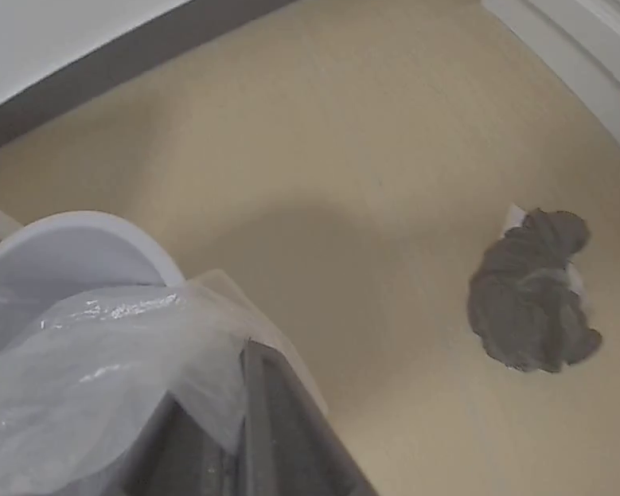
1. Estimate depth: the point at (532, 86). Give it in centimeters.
45.7
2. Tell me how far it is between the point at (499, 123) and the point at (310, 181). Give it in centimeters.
23.2
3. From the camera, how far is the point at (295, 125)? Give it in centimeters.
53.1
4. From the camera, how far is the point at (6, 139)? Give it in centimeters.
70.0
